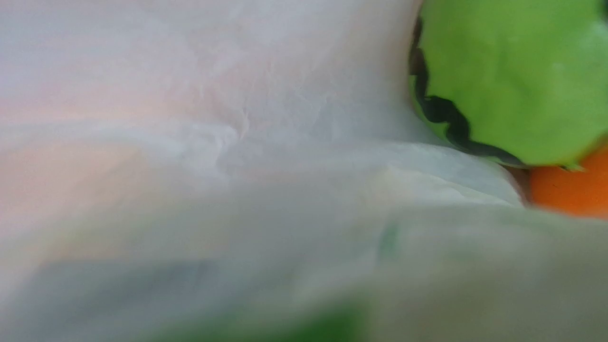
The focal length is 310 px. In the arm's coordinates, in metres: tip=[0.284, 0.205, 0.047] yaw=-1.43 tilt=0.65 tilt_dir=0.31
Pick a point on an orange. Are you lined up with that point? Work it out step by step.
Orange: at (571, 188)
Where the gripper would land, going straight down: (305, 188)
Error right in the picture ~ 0.124 m
Error up in the picture ~ 0.011 m
Picture right, in the arm's axes = (cos(yaw), sin(yaw)) = (cos(-1.43), sin(-1.43)) = (0.140, -0.990)
Picture up, in the arm's axes = (-sin(yaw), cos(yaw)) = (0.990, 0.140)
Move = error right * picture right + error up * picture up = 0.124 * (0.140, -0.990) + 0.011 * (0.990, 0.140) = (0.028, -0.121) m
Target = tip + move = (0.284, 0.205) + (0.028, -0.121) = (0.312, 0.084) m
Length of the move = sqrt(0.028**2 + (-0.121)**2) = 0.124 m
Lined up (within 0.02 m)? 0.124 >= 0.02, so no
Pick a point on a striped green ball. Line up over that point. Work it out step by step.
Striped green ball: at (514, 71)
Where the gripper would land, going straight down: (305, 188)
Error right in the picture ~ 0.083 m
Error up in the picture ~ 0.061 m
Picture right, in the arm's axes = (cos(yaw), sin(yaw)) = (cos(-1.43), sin(-1.43)) = (0.140, -0.990)
Picture up, in the arm's axes = (-sin(yaw), cos(yaw)) = (0.990, 0.140)
Move = error right * picture right + error up * picture up = 0.083 * (0.140, -0.990) + 0.061 * (0.990, 0.140) = (0.072, -0.074) m
Target = tip + move = (0.284, 0.205) + (0.072, -0.074) = (0.356, 0.131) m
Length of the move = sqrt(0.072**2 + (-0.074)**2) = 0.103 m
Lined up to begin with (within 0.02 m)? 0.103 >= 0.02, so no
